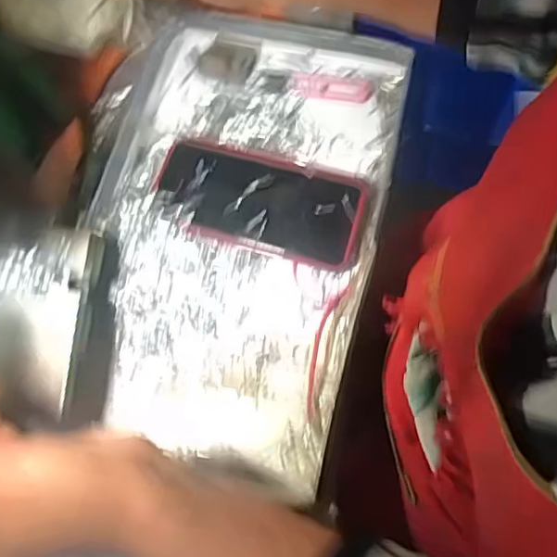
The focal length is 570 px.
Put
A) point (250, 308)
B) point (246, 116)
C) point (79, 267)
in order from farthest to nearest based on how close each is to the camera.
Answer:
point (246, 116)
point (250, 308)
point (79, 267)

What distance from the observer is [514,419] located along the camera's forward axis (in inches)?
8.34

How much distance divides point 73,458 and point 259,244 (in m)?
0.198

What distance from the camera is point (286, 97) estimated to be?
0.476 metres

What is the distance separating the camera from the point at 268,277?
43.8 centimetres

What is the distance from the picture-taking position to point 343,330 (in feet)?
1.380

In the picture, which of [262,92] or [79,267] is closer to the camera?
[79,267]

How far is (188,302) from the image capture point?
1.422 ft

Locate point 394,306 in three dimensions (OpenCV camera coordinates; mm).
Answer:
(70, 16, 339)

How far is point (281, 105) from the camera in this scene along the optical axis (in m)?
0.476

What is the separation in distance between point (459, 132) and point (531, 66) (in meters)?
0.594

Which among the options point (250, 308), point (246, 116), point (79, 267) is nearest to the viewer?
point (79, 267)

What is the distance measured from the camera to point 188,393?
42.3 cm

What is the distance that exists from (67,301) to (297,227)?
0.163 meters

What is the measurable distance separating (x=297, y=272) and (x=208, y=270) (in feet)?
0.218

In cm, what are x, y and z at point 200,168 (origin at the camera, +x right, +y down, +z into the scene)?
(-5.9, -8.6, 44.5)

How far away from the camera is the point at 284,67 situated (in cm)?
48.5

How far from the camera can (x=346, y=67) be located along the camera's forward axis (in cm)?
47.6

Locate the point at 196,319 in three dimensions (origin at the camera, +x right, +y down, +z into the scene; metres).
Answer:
(-0.058, 0.029, 0.433)

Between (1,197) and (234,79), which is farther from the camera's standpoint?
(234,79)

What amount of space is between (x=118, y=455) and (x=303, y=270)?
0.193 m

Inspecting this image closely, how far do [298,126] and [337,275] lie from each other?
0.134 metres

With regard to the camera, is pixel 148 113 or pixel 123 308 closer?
pixel 123 308
